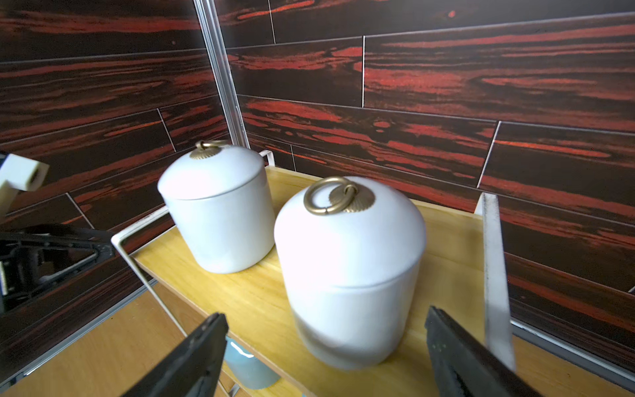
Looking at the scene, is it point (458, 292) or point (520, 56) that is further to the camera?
point (520, 56)

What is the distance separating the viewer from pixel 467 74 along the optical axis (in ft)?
1.065

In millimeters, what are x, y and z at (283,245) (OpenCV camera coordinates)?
(-17, 21, 102)

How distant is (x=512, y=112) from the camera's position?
314 millimetres

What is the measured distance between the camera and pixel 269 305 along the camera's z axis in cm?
16.5

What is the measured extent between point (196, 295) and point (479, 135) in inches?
16.64

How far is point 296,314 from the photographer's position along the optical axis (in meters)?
0.120

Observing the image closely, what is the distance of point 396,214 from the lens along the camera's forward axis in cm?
10.2

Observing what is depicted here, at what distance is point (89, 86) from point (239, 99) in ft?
1.037

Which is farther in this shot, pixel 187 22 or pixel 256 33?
pixel 187 22

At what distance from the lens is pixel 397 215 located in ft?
0.332

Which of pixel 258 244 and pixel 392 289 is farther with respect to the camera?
pixel 258 244

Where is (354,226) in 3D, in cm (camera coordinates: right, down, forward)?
(1.4, 1.2, 9.5)

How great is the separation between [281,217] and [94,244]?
0.262 m

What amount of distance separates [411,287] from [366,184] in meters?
0.052

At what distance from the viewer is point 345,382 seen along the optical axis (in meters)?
0.124

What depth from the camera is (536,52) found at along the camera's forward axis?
0.900 ft

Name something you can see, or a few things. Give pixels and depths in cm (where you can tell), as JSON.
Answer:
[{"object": "little brass ring", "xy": [329, 198]}, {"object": "white side panel", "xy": [495, 268], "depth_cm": 14.6}]
